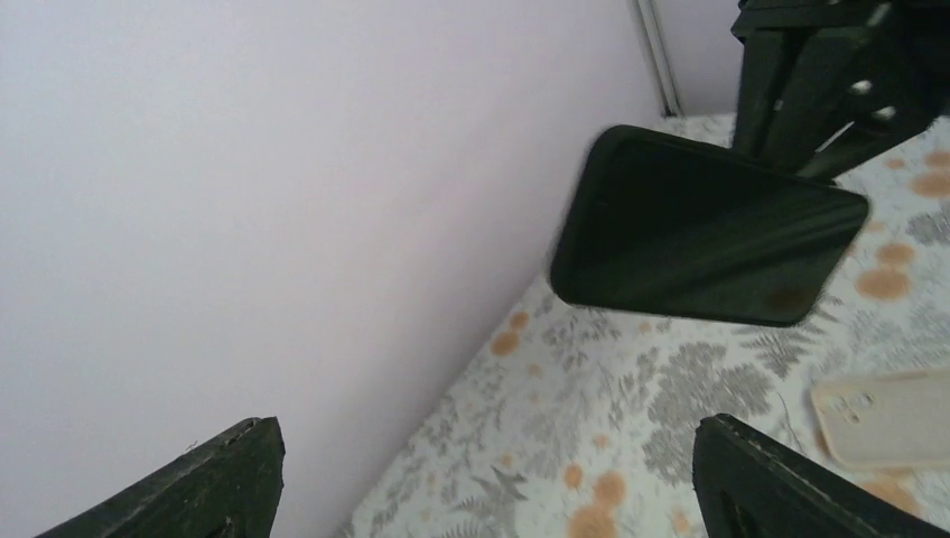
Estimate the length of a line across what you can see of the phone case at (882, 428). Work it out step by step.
True span ≈ 7.5 cm
Edges: (880, 377), (884, 467)
Apparent span = √((884 − 880)² + (467 − 377)²) = 90 px
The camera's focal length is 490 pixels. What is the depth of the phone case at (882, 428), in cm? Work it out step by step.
Depth = focal length × true span ÷ apparent span = 490 × 7.5 ÷ 90 = 40.8 cm
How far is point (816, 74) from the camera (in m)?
0.191
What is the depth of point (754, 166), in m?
0.199
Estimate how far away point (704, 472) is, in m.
0.090
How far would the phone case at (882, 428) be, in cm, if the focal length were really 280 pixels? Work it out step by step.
Depth = focal length × true span ÷ apparent span = 280 × 7.5 ÷ 90 = 23.3 cm
